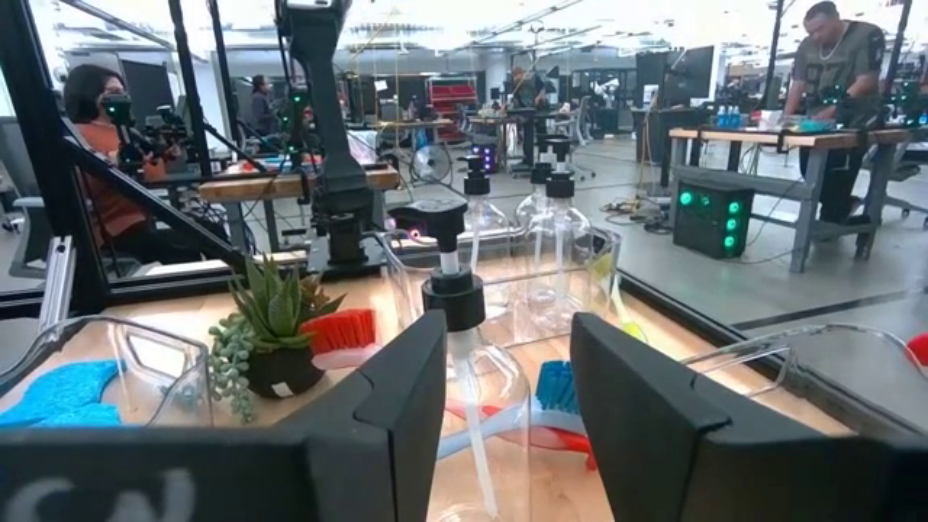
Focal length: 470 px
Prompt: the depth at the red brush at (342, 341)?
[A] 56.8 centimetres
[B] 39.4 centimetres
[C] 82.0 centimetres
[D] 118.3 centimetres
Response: B

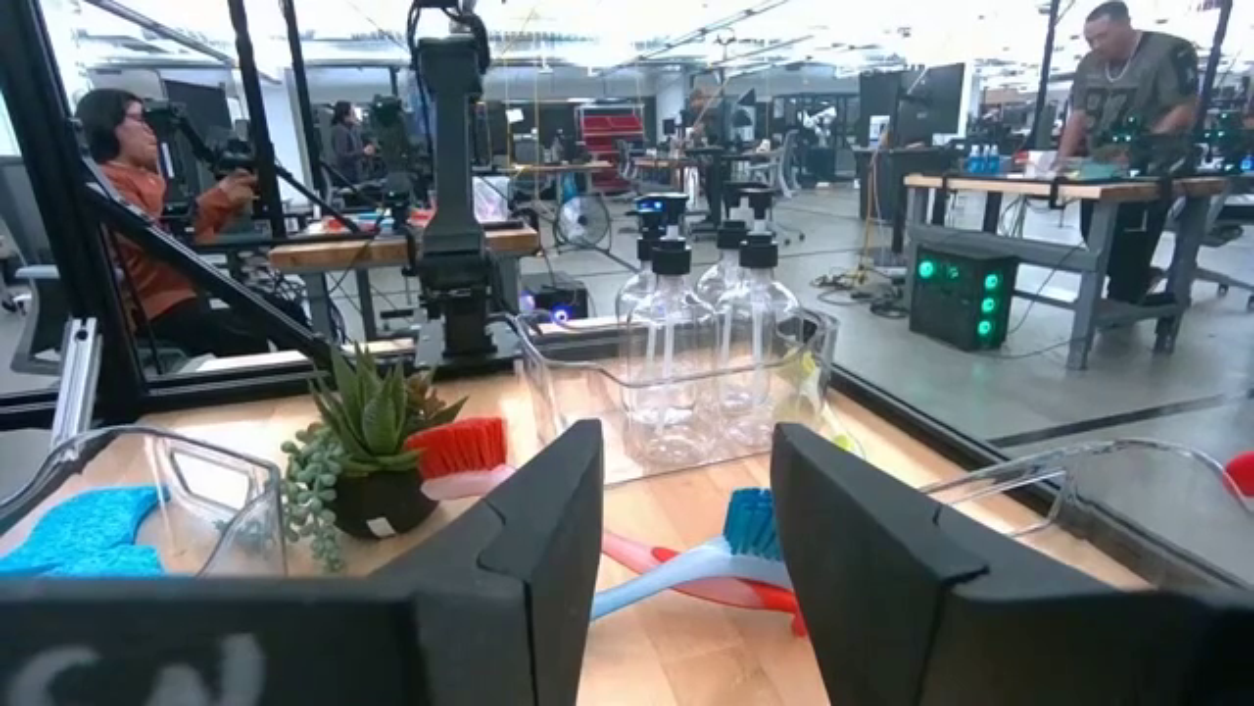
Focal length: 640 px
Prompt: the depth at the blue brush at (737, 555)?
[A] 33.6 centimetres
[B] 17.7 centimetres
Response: A

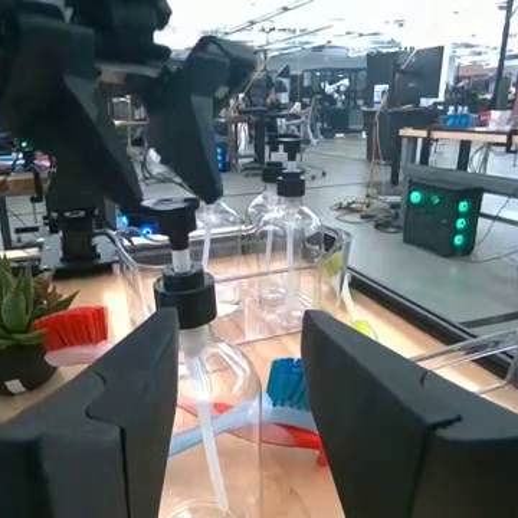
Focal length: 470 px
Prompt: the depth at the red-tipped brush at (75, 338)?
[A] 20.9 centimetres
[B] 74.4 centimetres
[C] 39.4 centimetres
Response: C

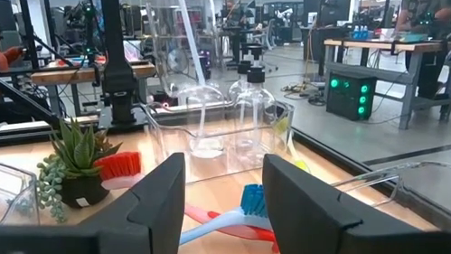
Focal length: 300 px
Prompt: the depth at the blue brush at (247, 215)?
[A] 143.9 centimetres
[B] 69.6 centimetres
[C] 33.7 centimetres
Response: C

